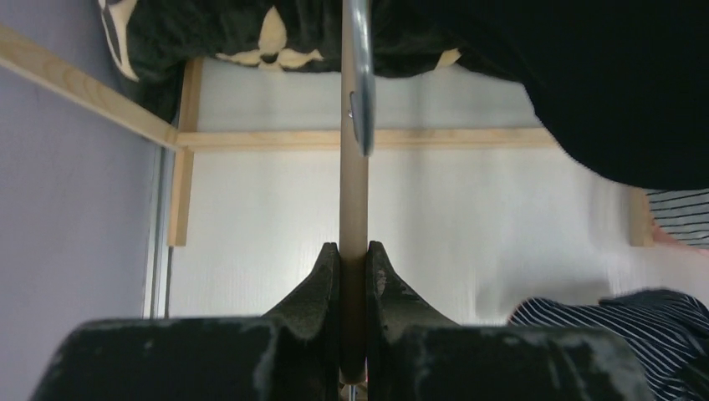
The camera is separated from pixel [466, 155] by 477 millimeters.
In this image, the depth of pixel [199, 206] is roughly 486 millimeters.
Taking depth into account, pixel [581, 268] and pixel [199, 206] are 502 millimeters apart.
Pixel [267, 283] has a depth from the camera of 469 millimeters.
From where the picture was taken, pixel [581, 268] is about 451 millimeters away.
The photo places pixel [462, 266] at a depth of 459 millimeters.
Pixel [315, 248] sits 471 millimeters from the camera.
